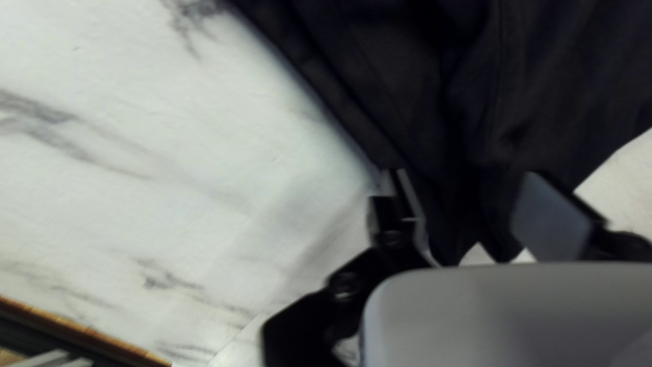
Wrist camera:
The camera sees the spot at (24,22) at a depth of 17 cm.
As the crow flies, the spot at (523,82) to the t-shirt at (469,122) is 3 cm.
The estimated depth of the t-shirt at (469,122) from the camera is 19 cm.
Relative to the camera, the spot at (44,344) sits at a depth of 26 cm.
